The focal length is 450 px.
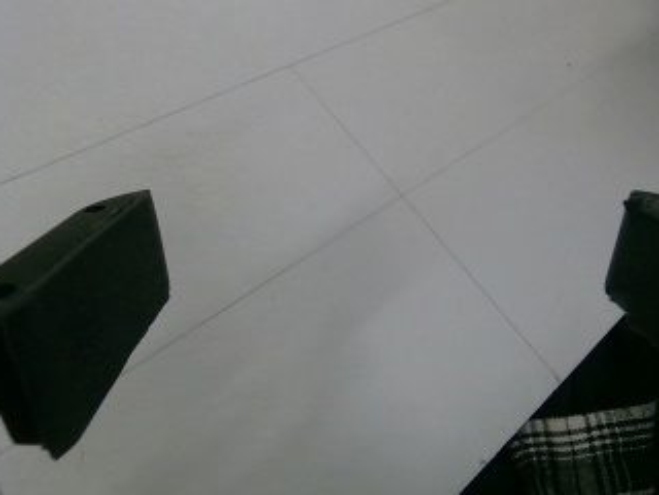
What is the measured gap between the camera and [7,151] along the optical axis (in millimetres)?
191

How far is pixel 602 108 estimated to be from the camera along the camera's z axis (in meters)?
0.26

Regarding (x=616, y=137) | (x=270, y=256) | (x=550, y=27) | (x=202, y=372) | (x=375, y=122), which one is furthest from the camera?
(x=550, y=27)

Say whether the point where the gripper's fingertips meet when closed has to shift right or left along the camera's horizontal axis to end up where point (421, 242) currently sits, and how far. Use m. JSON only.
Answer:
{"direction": "right", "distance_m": 0.030}

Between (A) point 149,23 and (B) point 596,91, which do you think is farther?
(B) point 596,91

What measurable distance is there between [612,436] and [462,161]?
0.501 feet

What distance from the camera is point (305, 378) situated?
6.73 inches

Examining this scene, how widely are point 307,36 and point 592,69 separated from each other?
0.593 feet

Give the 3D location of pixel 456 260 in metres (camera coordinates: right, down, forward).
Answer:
(0.058, 0.006, 0.202)

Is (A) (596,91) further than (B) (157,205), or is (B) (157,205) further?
(A) (596,91)

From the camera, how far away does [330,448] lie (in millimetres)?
162

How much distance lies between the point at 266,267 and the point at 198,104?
89mm

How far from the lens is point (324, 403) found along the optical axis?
168 millimetres

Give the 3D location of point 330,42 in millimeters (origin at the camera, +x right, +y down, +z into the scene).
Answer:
(1, -113, 246)

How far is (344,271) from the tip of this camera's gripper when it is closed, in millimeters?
86

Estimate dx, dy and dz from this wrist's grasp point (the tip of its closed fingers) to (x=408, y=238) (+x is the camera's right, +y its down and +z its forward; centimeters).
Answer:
(2.5, 0.0, 9.6)

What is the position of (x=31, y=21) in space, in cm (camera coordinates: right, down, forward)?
(-14.1, -10.7, 22.0)

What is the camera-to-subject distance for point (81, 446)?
0.499 ft

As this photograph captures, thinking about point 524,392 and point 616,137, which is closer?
point 524,392

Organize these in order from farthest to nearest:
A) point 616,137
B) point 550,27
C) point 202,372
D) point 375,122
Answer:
point 550,27
point 616,137
point 375,122
point 202,372

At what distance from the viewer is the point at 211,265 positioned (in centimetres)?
18.4

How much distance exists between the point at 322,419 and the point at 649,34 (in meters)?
0.34

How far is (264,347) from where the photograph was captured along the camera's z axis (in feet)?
0.57

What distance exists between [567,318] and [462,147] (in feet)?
0.33

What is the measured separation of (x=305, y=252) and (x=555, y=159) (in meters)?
0.15

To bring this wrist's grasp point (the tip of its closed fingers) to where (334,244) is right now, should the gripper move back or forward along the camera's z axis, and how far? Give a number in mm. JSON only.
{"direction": "forward", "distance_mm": 89}

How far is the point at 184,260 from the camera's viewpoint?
0.18m
